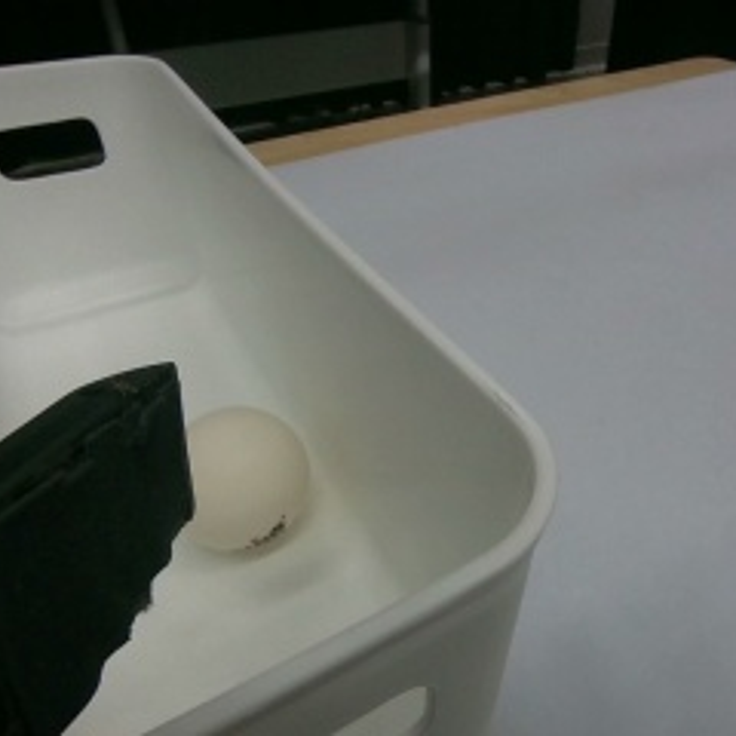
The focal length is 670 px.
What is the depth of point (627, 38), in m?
1.266
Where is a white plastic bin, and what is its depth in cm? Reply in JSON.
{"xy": [23, 283], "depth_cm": 28.5}
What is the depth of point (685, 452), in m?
0.232
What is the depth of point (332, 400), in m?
0.184
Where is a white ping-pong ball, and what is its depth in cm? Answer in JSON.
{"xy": [249, 458], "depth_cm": 18.4}
